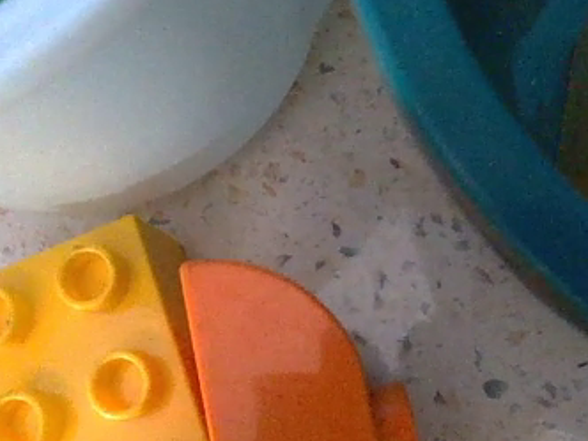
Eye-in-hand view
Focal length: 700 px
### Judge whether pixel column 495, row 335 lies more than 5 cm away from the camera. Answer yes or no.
yes

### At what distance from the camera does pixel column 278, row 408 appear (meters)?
about 0.079 m

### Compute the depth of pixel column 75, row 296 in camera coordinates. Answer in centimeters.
about 9.9 cm

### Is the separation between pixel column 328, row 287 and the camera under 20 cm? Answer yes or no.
yes

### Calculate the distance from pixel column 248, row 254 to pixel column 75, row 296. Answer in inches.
about 1.2 in

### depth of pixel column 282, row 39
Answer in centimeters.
about 9.6 cm

